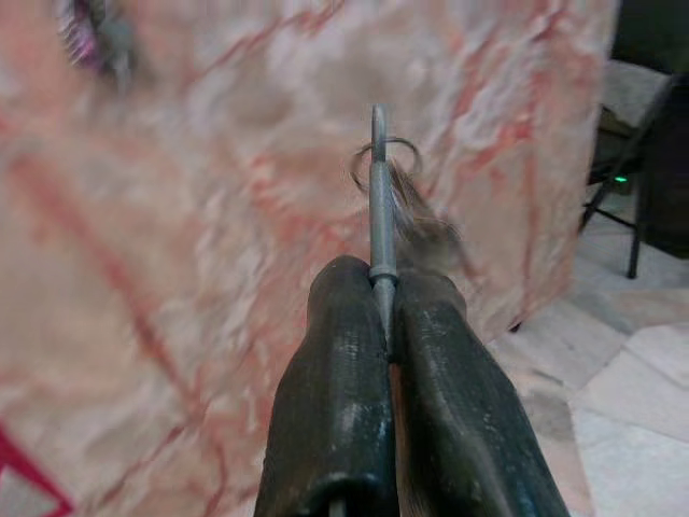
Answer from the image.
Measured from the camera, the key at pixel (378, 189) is 11.4 cm away.
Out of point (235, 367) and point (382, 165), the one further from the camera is point (235, 367).
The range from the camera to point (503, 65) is 55.2 cm.
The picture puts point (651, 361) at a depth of 101.6 cm.
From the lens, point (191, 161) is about 39.1 cm away.
